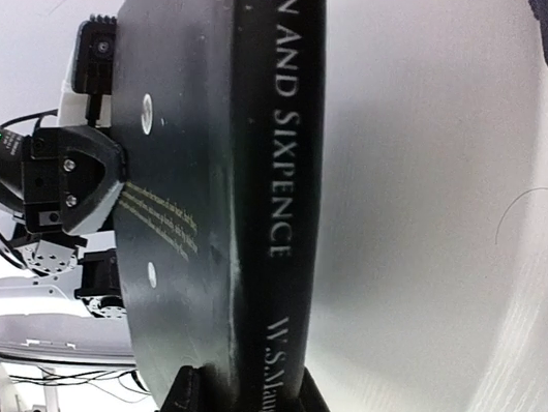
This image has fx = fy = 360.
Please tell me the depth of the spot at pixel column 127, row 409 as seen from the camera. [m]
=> The spot at pixel column 127, row 409 sits about 0.724 metres away.
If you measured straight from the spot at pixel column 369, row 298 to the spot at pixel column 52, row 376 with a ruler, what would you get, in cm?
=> It's about 73.5 centimetres.
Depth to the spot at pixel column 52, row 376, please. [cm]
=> It's roughly 59.5 centimetres from the lens.
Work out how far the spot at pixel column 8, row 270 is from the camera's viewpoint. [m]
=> Somewhere near 0.304 metres.
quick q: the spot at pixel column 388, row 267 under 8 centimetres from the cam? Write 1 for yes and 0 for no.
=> 0
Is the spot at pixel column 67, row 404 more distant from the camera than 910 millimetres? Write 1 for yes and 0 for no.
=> 0
